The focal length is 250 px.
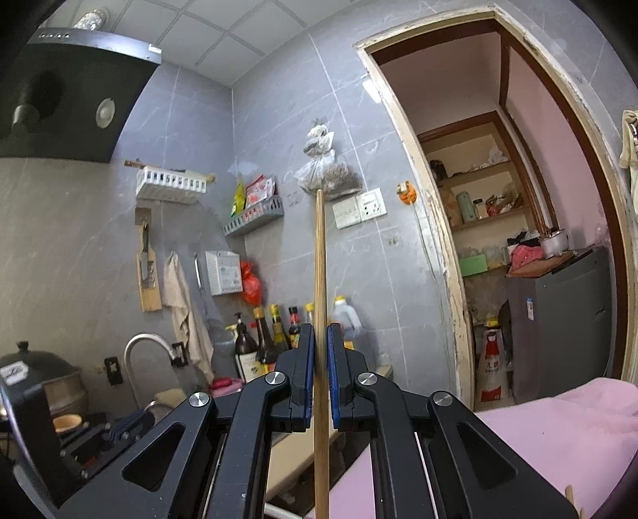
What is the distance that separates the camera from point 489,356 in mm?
1228

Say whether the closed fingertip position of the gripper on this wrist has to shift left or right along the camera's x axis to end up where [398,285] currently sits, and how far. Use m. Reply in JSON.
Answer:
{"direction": "right", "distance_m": 0.241}

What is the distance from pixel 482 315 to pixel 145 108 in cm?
246.0

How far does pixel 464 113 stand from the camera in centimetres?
146.6

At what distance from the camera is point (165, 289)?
0.691 meters

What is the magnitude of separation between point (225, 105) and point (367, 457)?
62.04 inches

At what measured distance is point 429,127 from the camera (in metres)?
1.654

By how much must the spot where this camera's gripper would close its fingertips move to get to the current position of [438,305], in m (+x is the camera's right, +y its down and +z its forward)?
(0.344, 0.073, 0.503)

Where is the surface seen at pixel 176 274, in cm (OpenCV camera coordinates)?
(-46.1, 2.7, 71.5)

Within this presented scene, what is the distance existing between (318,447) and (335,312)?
25.31 inches

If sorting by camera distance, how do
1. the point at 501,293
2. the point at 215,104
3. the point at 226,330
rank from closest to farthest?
the point at 226,330, the point at 215,104, the point at 501,293

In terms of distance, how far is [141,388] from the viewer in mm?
536

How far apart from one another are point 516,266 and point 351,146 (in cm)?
133.4

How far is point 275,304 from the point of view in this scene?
0.956m

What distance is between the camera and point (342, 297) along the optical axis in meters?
0.731

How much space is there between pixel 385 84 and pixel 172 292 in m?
1.038

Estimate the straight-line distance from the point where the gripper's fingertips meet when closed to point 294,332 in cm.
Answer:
72.4

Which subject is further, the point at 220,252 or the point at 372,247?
the point at 220,252

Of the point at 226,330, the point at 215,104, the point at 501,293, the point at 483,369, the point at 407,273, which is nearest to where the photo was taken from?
the point at 407,273

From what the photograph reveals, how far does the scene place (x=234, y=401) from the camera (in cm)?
7.0

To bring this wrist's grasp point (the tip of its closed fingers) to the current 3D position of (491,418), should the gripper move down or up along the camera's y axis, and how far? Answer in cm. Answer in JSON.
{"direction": "down", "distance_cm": 21.2}

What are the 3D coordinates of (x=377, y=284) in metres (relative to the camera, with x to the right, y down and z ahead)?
(0.185, 0.055, 0.729)

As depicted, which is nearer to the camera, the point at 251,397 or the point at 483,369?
the point at 251,397

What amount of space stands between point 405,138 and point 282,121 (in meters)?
0.550

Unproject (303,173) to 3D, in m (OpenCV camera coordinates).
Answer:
(-0.043, -0.302, 0.753)

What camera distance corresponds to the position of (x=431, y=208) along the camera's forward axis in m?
0.639

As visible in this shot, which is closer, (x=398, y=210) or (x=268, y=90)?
(x=398, y=210)
